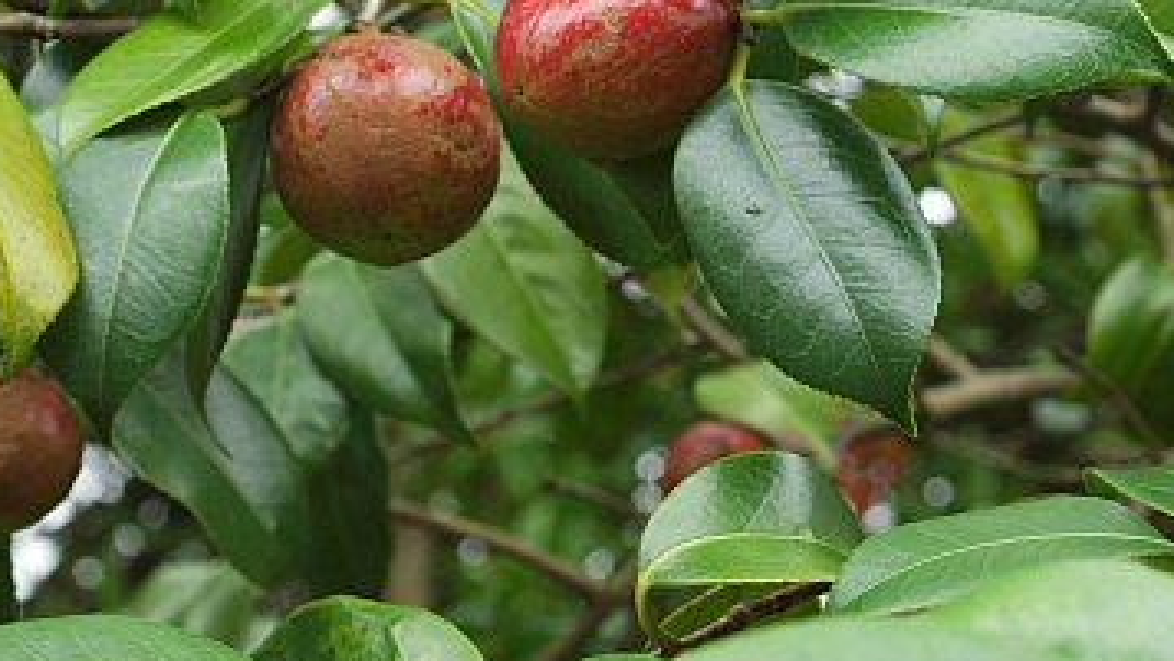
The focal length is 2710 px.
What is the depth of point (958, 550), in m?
0.442
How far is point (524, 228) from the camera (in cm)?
66.5
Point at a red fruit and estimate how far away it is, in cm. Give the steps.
Location: (613, 50)
Edges: (501, 93), (731, 4)
Span in the image = √((731 - 501)² + (93 - 4)²) = 247 px
True span ≈ 4.5 cm
Depth = focal length · true span / span in the image = 2710 · 4.5 / 247 = 49.4 cm
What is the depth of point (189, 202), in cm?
50.8
